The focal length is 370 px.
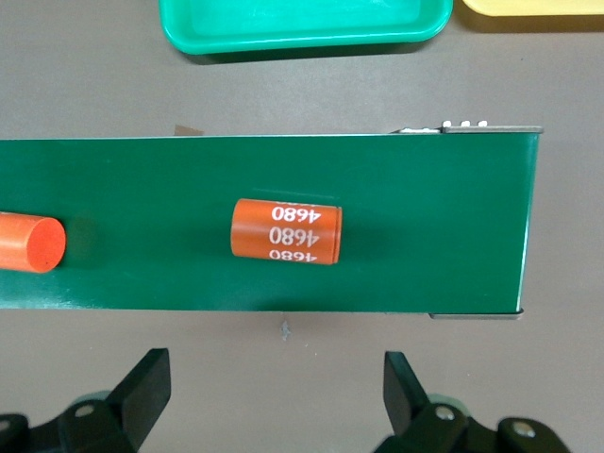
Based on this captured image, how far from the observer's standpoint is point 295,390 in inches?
16.16

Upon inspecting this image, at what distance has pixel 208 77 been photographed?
351mm

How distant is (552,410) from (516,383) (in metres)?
0.052

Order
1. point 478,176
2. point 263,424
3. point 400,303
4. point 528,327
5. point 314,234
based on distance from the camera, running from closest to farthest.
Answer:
point 314,234
point 478,176
point 400,303
point 528,327
point 263,424

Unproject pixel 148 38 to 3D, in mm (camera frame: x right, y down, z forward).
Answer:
(-149, -182, 346)

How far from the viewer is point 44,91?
360mm

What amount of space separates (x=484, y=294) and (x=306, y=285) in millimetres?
150

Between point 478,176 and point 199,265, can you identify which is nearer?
point 478,176

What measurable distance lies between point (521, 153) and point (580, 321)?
0.720ft

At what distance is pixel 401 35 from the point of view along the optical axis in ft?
1.026

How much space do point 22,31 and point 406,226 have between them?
40.6 centimetres

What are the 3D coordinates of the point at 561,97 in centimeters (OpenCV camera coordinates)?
(24.0, -12.2, 33.9)

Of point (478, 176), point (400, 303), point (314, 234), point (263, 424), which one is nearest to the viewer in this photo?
point (314, 234)

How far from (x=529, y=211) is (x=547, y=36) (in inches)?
6.66

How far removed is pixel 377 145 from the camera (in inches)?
11.27

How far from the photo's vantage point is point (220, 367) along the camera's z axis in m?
0.409

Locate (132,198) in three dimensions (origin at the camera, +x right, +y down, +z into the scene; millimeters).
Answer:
(-143, -24, 302)

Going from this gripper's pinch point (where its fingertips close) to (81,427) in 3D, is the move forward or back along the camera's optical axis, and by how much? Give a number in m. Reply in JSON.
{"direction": "back", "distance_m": 0.065}

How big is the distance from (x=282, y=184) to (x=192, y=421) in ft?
1.029

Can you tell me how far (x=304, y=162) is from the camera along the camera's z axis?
0.291 meters

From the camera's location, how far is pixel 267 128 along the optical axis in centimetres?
35.7

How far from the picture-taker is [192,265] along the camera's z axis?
0.311 m

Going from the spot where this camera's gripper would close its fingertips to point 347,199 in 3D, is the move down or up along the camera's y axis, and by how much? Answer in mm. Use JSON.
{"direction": "up", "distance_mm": 83}

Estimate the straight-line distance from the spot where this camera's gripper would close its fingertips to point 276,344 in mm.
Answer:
248

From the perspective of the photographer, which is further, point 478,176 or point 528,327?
point 528,327

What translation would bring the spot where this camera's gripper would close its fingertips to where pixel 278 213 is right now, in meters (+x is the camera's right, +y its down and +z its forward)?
(-0.007, -0.070, 0.097)
